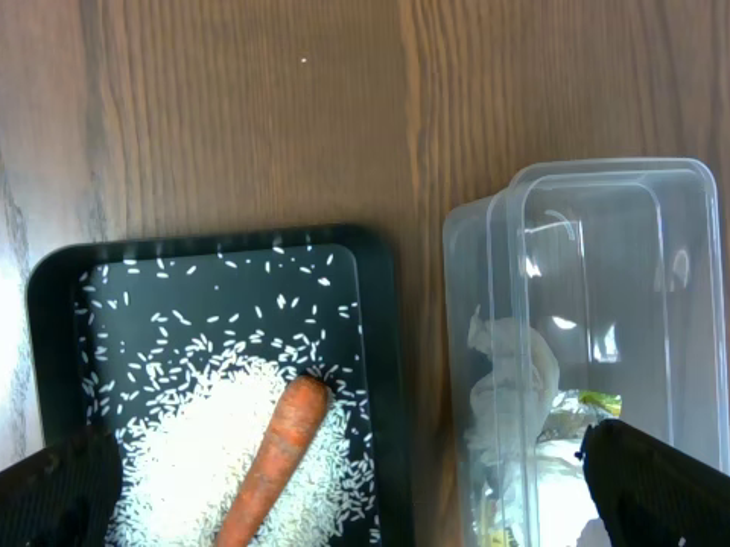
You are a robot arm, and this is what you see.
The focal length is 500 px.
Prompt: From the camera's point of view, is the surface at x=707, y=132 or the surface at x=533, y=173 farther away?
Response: the surface at x=707, y=132

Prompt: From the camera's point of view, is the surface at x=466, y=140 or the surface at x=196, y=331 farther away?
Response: the surface at x=466, y=140

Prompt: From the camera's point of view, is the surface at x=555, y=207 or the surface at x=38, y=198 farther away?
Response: the surface at x=555, y=207

